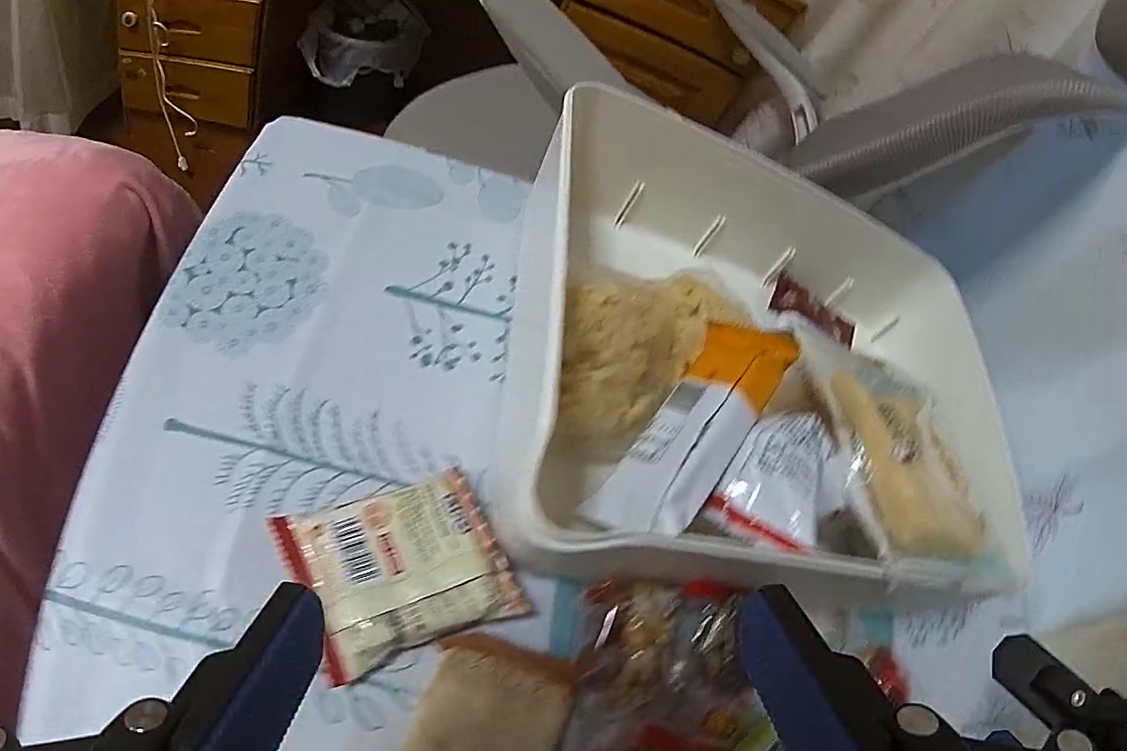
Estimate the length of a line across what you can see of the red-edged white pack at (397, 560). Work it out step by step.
Physical size ≈ 6.2 cm
Edge pixels: (373, 496), (429, 643)
Size in pixels = √((429 − 373)² + (643 − 496)²) = 157 px
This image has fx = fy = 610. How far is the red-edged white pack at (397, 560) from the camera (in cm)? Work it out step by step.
Depth = focal length × physical size ÷ size in pixels = 610 × 6.2 ÷ 157 = 24.1 cm
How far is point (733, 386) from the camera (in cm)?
26.2
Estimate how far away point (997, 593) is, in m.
0.25
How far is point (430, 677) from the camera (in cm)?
22.9
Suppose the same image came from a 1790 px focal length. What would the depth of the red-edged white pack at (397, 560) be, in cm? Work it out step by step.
Depth = focal length × physical size ÷ size in pixels = 1790 × 6.2 ÷ 157 = 70.7 cm
